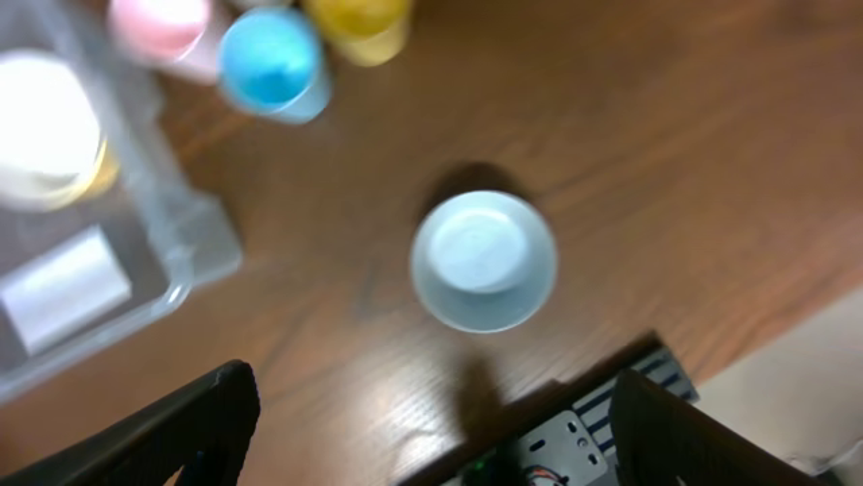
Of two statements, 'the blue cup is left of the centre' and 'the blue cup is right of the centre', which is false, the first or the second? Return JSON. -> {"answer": "the second"}
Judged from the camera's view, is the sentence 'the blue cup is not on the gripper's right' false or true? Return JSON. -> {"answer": "true"}
